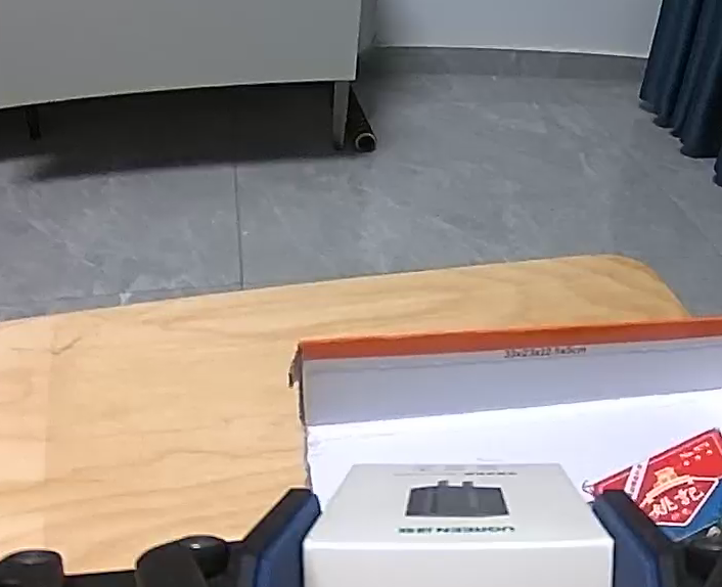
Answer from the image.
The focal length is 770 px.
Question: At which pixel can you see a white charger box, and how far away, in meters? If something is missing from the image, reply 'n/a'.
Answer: (458,561), 0.114 m

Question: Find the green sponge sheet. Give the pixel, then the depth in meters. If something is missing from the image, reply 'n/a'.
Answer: n/a

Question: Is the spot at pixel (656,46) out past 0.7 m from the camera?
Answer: yes

